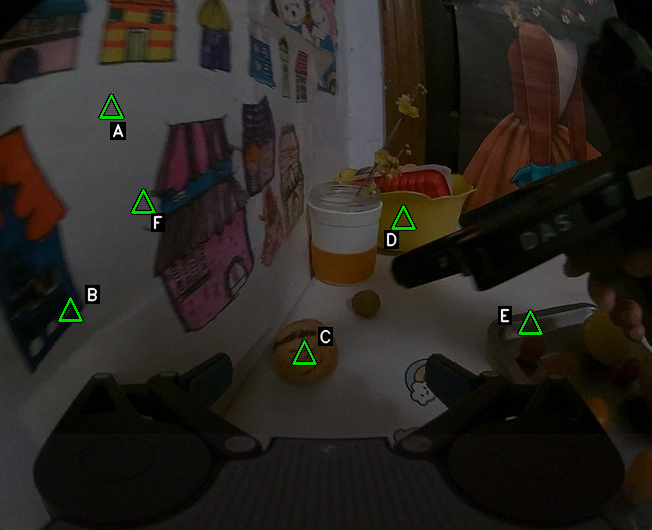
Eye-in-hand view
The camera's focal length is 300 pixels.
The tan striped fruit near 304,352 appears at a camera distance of 20.2 centimetres.
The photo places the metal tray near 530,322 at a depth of 25.9 centimetres.
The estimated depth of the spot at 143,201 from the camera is 11.0 centimetres.
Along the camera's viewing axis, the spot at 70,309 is 8.3 centimetres out.
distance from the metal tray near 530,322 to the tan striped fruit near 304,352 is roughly 23.1 centimetres
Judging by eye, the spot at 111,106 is 7.9 centimetres from the camera.
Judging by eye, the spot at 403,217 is 36.9 centimetres from the camera.
